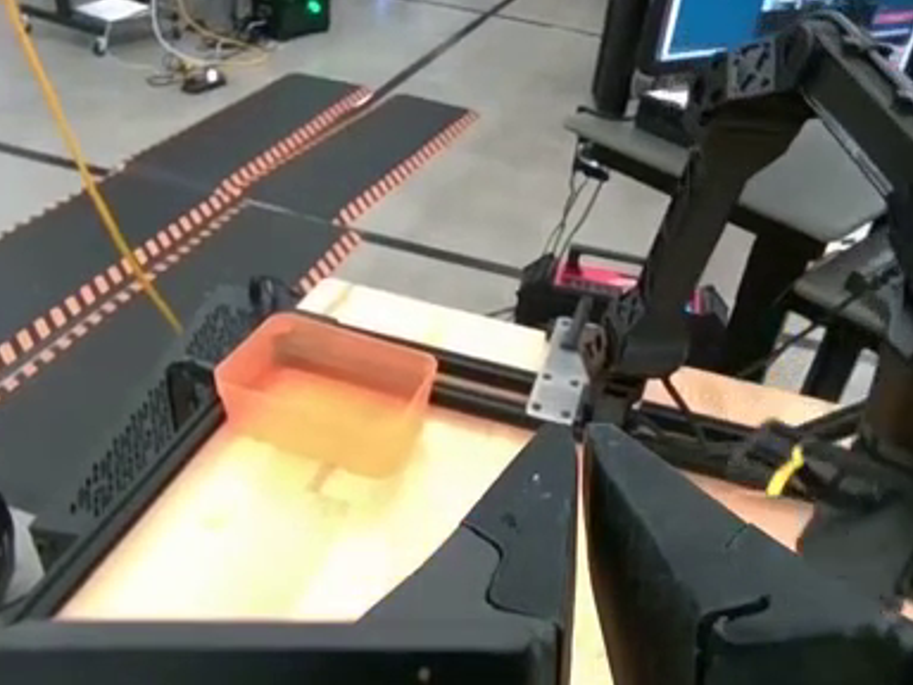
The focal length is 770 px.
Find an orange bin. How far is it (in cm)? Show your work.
Position in the image: (329, 391)
Edge pixels: (223, 359), (420, 422)
Size in the image = √((420 - 223)² + (422 - 359)²) = 207 px
Physical size ≈ 19.7 cm
Distance = focal length × physical size / size in the image = 770 × 19.7 / 207 = 73.3 cm
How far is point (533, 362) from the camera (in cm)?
88.6
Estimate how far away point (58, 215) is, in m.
2.60
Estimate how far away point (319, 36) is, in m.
4.58
